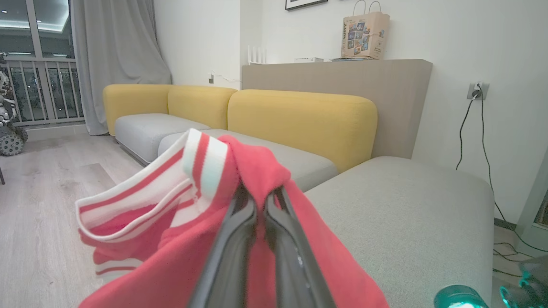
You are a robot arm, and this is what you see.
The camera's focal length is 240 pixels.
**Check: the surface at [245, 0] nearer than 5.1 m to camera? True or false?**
true

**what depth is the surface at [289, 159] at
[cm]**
It's 117.6 cm away.

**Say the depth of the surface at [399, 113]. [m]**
1.327 m from the camera.

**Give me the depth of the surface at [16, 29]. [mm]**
Approximately 2378 mm.

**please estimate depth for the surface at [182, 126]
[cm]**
Maybe 185.0 cm.

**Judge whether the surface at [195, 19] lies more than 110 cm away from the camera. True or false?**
true

